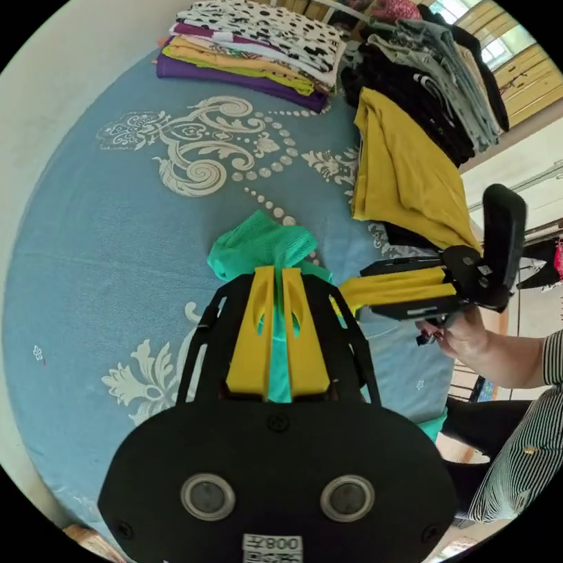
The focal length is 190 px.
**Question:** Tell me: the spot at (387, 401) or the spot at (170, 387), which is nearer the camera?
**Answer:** The spot at (170, 387)

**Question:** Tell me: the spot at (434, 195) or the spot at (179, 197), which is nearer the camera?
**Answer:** The spot at (179, 197)

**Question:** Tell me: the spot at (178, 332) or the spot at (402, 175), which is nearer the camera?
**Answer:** The spot at (178, 332)

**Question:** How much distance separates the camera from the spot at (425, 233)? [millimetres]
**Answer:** 312 millimetres

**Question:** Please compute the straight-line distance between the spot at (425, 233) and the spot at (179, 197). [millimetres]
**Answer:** 450 millimetres

